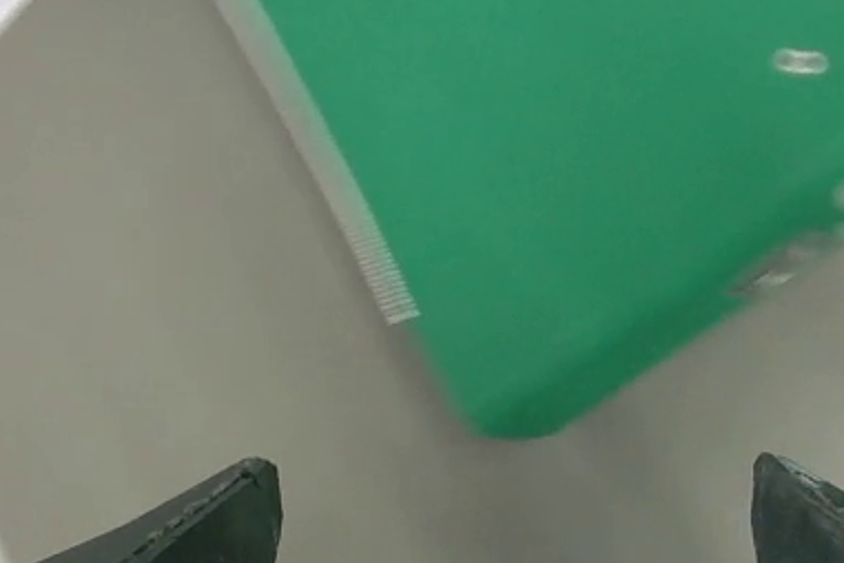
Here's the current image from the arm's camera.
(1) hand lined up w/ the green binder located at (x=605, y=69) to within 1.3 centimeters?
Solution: No
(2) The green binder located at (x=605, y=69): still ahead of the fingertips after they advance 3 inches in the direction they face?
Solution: Yes
